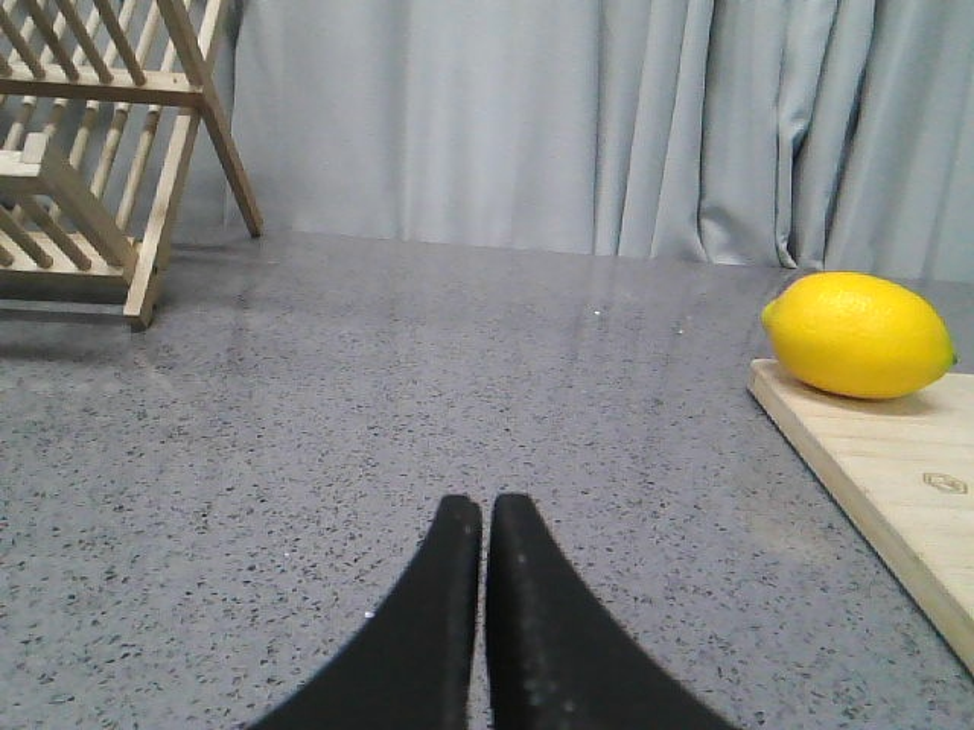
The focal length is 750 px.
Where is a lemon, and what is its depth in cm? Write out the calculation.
Pixel: (857, 335)
Endpoints: (858, 272), (858, 397)
Size in the image = 397 - 272 = 125 px
True size: about 6.4 cm
Distance = focal length * true size / size in the image = 750 * 6.4 / 125 = 38.4 cm
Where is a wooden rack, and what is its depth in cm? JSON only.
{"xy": [76, 57], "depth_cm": 54.9}
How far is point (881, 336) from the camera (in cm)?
36.6
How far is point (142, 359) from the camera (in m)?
0.431
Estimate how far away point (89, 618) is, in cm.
23.6
